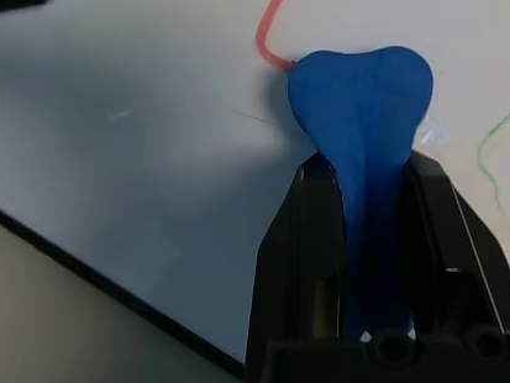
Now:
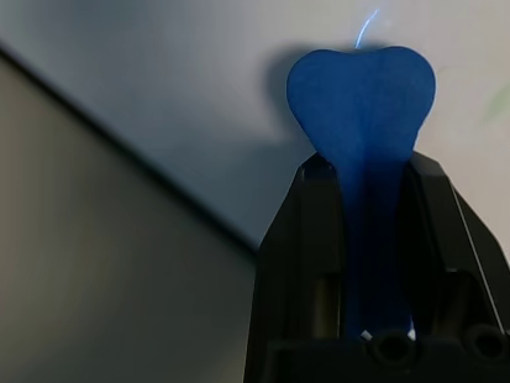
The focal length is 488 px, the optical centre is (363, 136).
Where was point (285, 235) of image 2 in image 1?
on the gripper
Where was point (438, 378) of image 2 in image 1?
on the gripper
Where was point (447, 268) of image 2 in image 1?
on the gripper
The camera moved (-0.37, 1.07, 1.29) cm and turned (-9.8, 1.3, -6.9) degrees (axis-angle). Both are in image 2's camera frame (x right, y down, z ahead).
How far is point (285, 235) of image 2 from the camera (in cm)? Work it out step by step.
Match in image 1: it moves with the camera, so can't triangulate
Estimated depth ≈ 9.4 cm
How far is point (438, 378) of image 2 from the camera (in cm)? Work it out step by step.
Match in image 1: it moves with the camera, so can't triangulate
Estimated depth ≈ 6.3 cm
